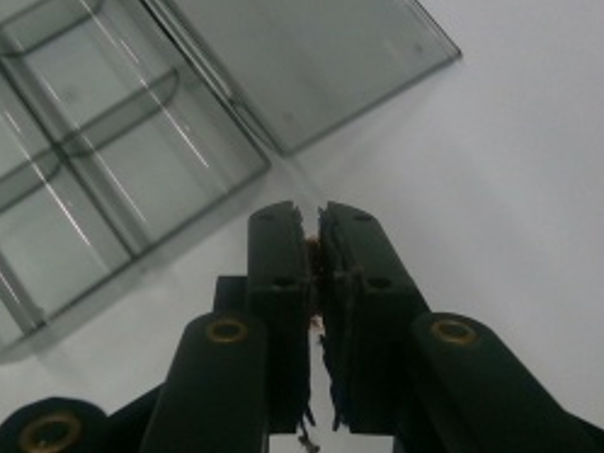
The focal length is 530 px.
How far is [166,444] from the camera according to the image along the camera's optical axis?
2.10 inches

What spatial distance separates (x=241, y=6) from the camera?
0.257 meters

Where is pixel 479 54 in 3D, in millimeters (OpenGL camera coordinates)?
(88, 87, -273)

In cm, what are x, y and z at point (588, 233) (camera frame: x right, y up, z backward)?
(13.5, -0.3, -26.1)

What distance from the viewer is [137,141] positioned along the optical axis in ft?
0.763

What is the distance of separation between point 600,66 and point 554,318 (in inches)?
5.29

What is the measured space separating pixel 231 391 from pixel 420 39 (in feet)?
0.806

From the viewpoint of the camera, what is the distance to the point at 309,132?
0.248m

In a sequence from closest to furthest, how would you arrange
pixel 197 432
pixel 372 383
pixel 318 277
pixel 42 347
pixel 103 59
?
1. pixel 197 432
2. pixel 372 383
3. pixel 318 277
4. pixel 42 347
5. pixel 103 59

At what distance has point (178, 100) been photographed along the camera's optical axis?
0.786 feet

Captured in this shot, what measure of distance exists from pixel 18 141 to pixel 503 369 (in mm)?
224

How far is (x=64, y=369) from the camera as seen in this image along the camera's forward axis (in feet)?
0.682

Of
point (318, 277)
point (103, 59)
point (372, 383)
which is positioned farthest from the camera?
point (103, 59)

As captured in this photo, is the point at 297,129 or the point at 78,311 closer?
the point at 78,311

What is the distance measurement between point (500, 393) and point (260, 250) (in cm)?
4.5

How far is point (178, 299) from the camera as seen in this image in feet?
0.728

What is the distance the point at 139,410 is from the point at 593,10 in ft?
1.033

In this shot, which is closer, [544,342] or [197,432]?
[197,432]

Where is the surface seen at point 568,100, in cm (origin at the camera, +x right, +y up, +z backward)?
(13.3, 6.3, -27.6)

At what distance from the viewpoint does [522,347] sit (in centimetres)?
24.4

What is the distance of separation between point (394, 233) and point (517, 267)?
0.060 metres

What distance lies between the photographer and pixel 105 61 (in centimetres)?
23.8

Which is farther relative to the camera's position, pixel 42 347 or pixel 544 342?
pixel 544 342
